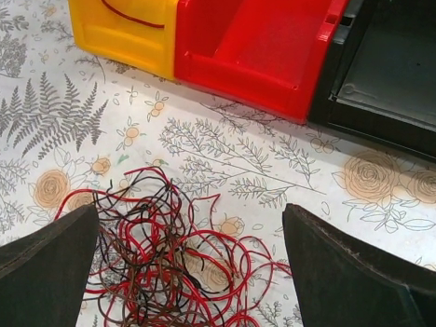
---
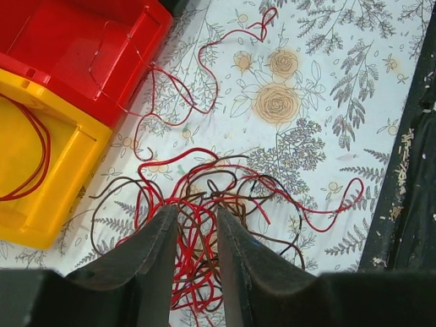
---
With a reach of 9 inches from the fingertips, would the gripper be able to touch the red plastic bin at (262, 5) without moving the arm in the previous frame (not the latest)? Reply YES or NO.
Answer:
NO.
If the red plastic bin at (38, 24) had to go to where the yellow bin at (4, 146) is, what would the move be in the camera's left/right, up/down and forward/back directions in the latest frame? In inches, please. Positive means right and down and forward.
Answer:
[-0.8, 5.4, -1.0]
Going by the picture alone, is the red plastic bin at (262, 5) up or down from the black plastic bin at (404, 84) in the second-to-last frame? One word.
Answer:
up
